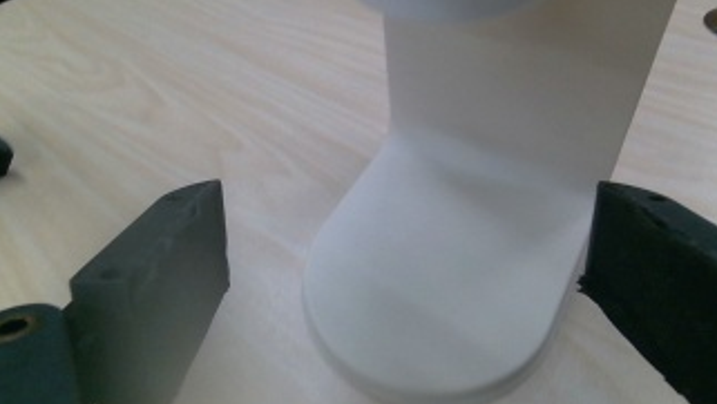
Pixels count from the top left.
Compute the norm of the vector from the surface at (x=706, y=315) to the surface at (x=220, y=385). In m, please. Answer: 0.162 m
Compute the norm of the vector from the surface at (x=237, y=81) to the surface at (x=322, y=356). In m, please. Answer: 0.199 m
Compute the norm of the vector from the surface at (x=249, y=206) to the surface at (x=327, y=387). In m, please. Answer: 0.100 m
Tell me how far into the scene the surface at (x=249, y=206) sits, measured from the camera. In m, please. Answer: 0.241 m
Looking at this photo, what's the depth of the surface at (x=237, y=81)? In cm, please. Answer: 31.4 cm
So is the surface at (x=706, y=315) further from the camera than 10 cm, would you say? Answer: no
